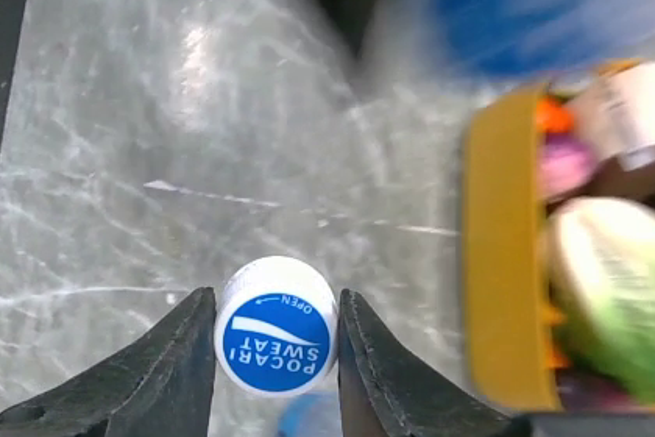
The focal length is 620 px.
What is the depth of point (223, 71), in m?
0.508
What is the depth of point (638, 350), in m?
0.461
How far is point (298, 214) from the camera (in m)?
0.518
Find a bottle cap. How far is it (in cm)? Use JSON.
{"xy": [275, 345], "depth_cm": 13.7}
